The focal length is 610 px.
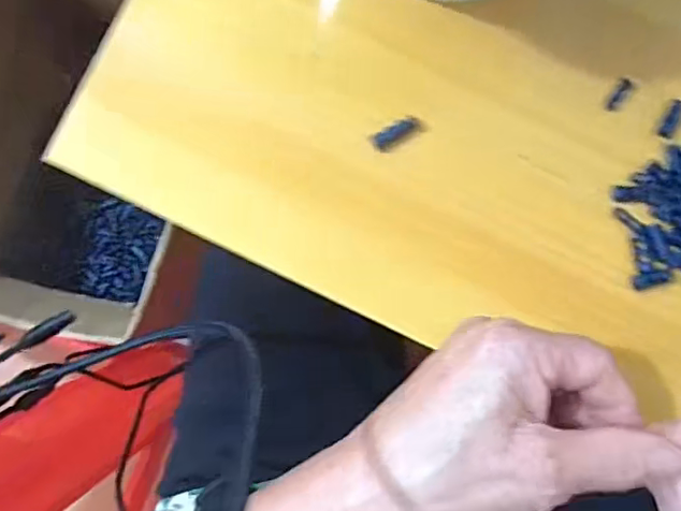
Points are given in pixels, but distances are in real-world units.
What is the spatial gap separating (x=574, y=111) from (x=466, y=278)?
0.10 m

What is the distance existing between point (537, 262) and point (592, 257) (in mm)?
27

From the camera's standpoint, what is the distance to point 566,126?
12.13 inches

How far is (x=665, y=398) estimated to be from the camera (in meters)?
0.30

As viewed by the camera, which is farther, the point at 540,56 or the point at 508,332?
the point at 540,56

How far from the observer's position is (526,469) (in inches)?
8.18

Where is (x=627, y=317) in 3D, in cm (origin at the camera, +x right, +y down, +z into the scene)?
(14.4, 3.1, 30.8)

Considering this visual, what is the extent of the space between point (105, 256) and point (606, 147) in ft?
2.04

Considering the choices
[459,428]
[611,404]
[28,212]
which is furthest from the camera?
[28,212]

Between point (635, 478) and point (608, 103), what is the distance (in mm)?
182

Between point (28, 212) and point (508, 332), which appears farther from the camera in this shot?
point (28, 212)

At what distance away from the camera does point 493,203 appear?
0.30m

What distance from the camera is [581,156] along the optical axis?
0.31 metres

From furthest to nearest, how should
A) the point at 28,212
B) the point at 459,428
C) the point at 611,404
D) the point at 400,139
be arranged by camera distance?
the point at 28,212
the point at 400,139
the point at 611,404
the point at 459,428

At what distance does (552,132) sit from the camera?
0.31 m

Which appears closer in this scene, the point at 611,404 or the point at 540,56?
the point at 611,404

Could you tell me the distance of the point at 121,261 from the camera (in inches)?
30.14

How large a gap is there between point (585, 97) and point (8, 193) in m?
0.61

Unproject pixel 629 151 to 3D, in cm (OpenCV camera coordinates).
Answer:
(14.5, -5.2, 30.7)

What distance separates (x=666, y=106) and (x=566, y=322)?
0.395 feet

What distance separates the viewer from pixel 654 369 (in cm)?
30.6

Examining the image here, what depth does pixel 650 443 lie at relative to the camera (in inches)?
8.75

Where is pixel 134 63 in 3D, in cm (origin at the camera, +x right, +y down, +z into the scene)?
(-10.1, -9.5, 30.2)
